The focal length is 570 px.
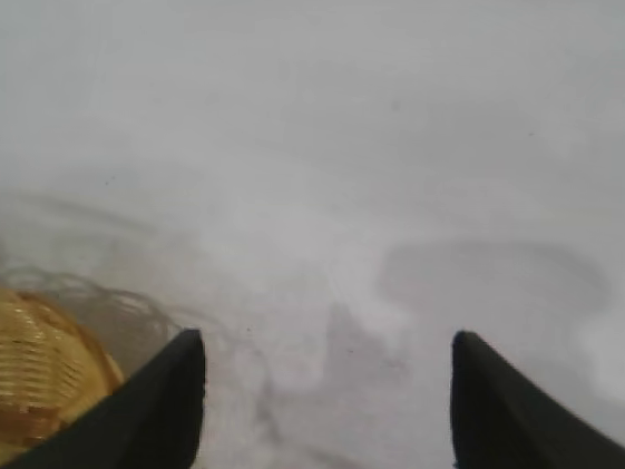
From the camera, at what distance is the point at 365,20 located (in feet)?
0.966

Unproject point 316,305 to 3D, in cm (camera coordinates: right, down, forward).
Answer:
(0.2, 3.4, 27.5)

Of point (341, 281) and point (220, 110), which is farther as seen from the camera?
point (220, 110)

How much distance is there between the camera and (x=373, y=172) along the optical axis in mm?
278

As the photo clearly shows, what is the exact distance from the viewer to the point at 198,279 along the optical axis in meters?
0.296

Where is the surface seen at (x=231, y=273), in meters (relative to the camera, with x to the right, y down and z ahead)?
(-0.041, 0.020, 0.291)

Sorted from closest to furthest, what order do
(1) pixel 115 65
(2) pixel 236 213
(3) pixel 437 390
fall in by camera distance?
(3) pixel 437 390, (2) pixel 236 213, (1) pixel 115 65

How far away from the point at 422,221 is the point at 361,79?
3.18 inches

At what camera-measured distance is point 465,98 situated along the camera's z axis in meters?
0.271

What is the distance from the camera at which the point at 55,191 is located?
33.4cm

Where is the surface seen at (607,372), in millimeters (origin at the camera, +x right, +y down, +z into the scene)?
(120, 56, 232)

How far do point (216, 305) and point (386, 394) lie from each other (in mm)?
95

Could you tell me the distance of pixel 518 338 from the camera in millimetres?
244

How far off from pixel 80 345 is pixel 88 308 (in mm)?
31

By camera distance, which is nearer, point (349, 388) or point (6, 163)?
point (349, 388)

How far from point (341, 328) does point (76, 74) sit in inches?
8.73

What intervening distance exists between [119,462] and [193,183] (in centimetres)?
24.0

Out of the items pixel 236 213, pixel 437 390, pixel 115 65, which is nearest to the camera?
pixel 437 390

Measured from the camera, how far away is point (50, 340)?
0.291 metres

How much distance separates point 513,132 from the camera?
0.856 feet

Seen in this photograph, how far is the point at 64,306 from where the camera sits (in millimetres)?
315

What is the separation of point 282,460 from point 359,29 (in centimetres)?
21.5

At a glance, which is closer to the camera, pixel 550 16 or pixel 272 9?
pixel 550 16
